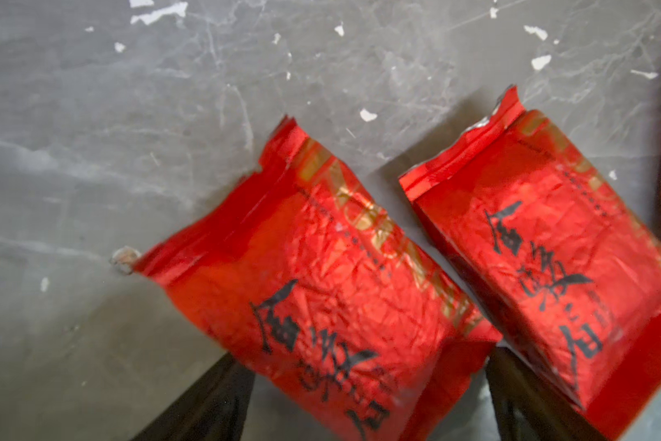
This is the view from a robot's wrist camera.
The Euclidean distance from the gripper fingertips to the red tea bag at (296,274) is 4.3cm.
